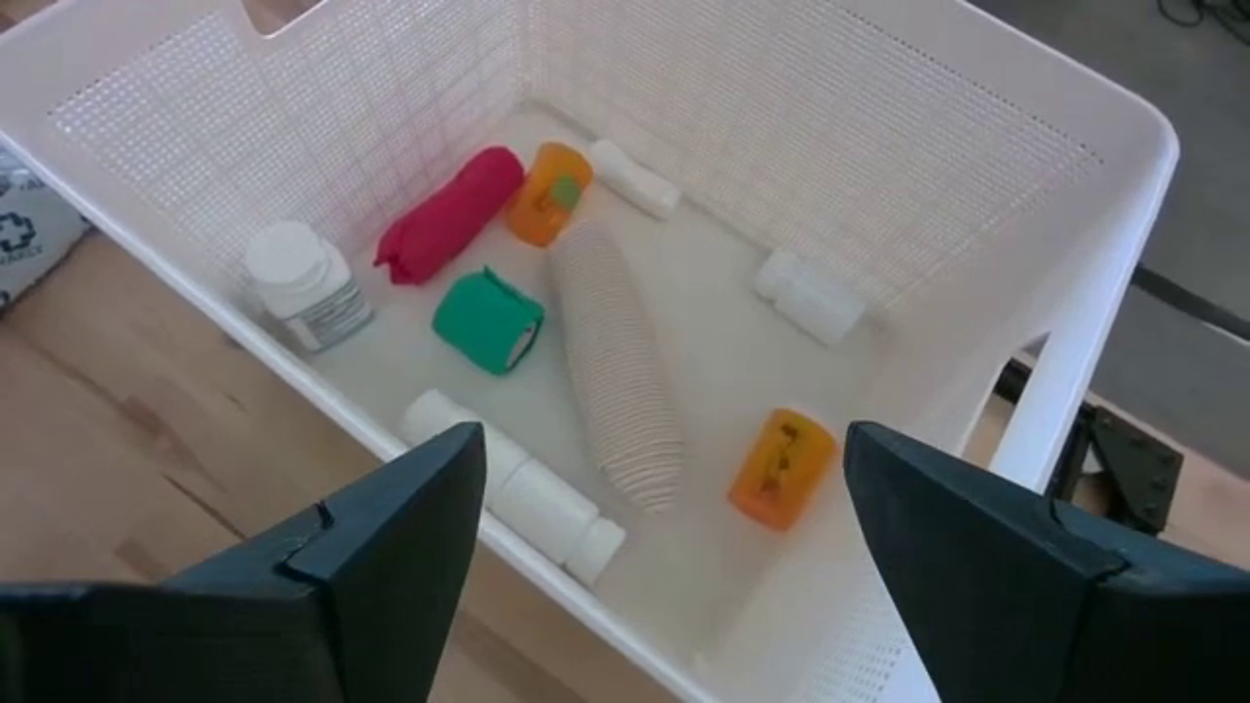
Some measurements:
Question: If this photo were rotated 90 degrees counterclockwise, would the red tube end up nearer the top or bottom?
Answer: bottom

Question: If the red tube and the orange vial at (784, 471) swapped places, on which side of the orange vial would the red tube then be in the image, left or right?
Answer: right

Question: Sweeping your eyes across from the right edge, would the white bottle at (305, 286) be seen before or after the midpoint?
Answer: after

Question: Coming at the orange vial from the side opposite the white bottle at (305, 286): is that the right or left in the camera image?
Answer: right

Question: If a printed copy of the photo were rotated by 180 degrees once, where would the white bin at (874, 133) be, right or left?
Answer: left

